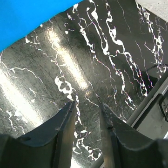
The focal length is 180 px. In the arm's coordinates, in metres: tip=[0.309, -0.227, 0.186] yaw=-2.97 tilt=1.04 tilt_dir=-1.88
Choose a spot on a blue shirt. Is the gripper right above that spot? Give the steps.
Blue shirt: at (0, 3)
Going straight down, the gripper lands at: (19, 95)
Gap right in the image: about -0.039 m
Gap up in the image: about 0.121 m
Image right, in the arm's axes = (cos(yaw), sin(yaw)) = (cos(-2.97), sin(-2.97)) = (-0.985, -0.171)
Image up, in the arm's axes = (-sin(yaw), cos(yaw)) = (0.171, -0.985)
Move = gap right * image right + gap up * image up = -0.039 * (-0.985, -0.171) + 0.121 * (0.171, -0.985) = (0.059, -0.113) m
Target = tip + move = (0.309, -0.227) + (0.059, -0.113) = (0.368, -0.340) m
Distance to move = sqrt(0.059^2 + (-0.113)^2) = 0.127 m
Lined up (within 0.02 m)? 0.127 >= 0.02, so no
